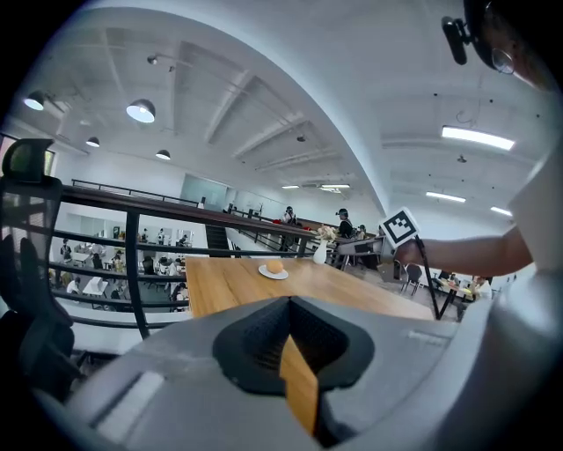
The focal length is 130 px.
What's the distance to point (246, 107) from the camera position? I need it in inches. 107.7 inches
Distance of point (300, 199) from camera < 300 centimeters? no
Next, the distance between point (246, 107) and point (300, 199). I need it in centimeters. 463.5 centimeters
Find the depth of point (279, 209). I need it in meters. 6.410 meters
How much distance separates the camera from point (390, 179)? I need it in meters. 3.744 meters
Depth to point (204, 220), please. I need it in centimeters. 66.4 centimeters
